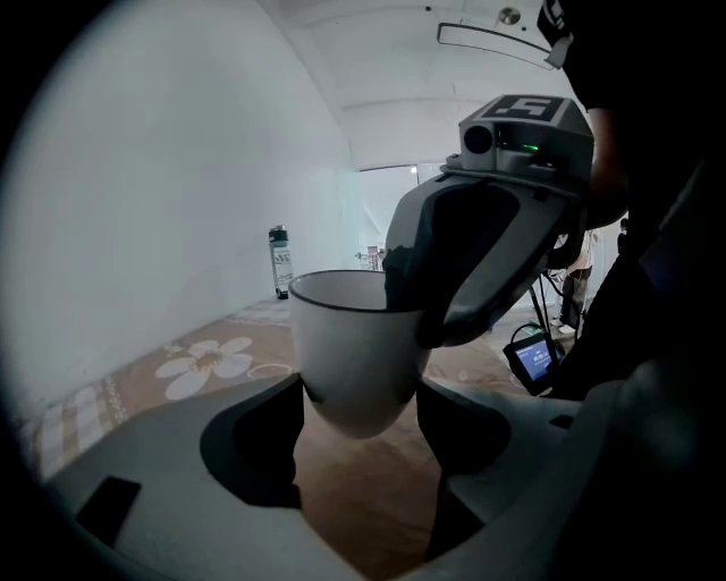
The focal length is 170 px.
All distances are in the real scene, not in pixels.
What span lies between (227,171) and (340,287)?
648mm

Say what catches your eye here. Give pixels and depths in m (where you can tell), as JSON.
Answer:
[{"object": "cup", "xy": [347, 352], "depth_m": 0.061}, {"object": "small screen", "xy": [531, 356]}]

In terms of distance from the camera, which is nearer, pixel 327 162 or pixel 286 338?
pixel 286 338

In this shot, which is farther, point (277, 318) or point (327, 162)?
point (327, 162)

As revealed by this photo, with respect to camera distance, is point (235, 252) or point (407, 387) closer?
point (407, 387)

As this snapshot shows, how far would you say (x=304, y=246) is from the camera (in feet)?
3.040

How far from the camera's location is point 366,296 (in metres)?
0.107

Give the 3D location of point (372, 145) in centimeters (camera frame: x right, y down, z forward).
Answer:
(13.6, -218.0, 212.0)

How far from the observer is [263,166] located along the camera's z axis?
0.564m

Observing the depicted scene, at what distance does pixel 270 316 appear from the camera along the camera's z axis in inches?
16.30

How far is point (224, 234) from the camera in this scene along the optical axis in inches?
16.76

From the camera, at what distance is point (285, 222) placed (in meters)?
0.743

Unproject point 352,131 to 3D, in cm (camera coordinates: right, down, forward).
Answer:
(-17.2, -241.9, 203.1)

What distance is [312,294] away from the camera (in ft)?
0.315

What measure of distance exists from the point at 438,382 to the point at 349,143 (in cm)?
303.2

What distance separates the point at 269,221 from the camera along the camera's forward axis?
0.636 metres

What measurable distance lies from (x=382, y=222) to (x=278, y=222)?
2410 millimetres
